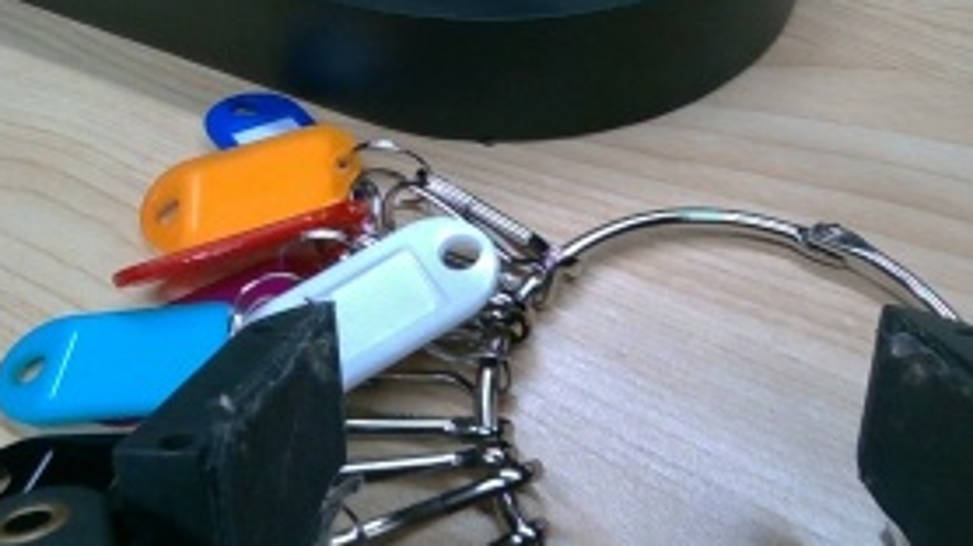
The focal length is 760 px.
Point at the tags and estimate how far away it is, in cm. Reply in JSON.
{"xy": [246, 183], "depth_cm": 15.0}
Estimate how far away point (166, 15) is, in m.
0.180
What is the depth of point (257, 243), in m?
0.135
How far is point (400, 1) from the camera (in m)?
0.204
